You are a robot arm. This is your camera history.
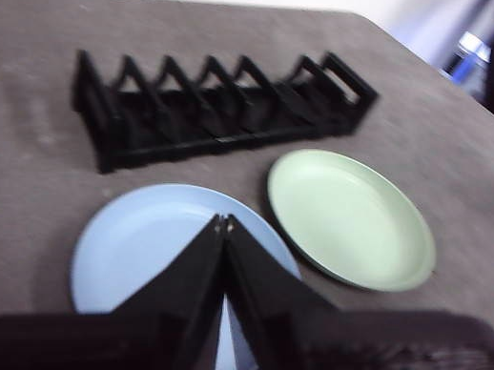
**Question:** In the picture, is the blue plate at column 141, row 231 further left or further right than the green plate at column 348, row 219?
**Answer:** left

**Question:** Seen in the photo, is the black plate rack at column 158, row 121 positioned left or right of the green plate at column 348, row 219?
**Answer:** left

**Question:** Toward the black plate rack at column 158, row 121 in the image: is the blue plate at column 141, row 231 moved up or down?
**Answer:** up

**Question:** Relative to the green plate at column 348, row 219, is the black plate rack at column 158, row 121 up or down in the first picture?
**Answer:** up

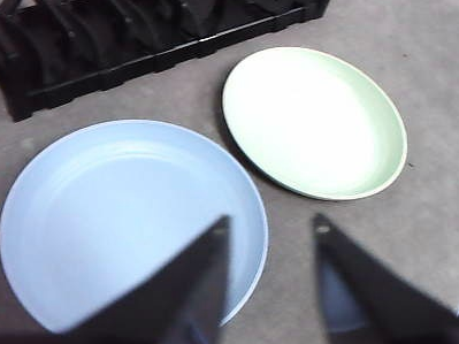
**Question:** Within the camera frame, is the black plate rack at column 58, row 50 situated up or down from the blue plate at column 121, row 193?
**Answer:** up

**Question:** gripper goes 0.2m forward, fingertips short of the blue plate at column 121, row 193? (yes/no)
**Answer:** yes

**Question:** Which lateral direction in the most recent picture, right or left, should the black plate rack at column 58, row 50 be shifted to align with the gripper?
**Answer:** right

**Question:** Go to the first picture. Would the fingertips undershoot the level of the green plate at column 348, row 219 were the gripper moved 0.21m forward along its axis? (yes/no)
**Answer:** yes

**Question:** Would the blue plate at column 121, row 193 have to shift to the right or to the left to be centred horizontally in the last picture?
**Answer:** right

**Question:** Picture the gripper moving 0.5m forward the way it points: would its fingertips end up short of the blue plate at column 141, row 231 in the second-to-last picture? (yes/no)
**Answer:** no

